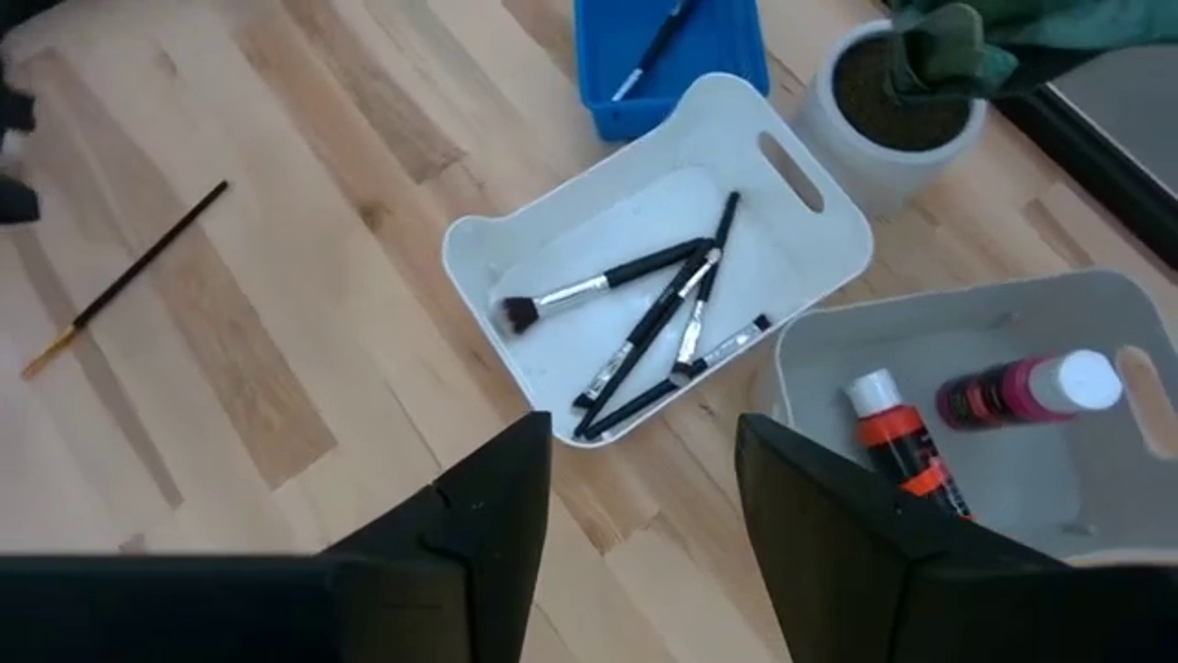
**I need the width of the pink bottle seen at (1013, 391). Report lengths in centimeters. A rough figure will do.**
I'd put it at 3 centimeters.

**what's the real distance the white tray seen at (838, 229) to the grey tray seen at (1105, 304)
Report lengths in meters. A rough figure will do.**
I'd say 0.14 meters.

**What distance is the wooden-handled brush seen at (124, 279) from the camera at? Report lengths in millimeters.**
I'd estimate 383 millimeters.

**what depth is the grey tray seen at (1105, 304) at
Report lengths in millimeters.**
The depth is 313 millimeters.

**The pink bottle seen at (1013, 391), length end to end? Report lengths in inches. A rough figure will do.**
Looks like 4 inches.

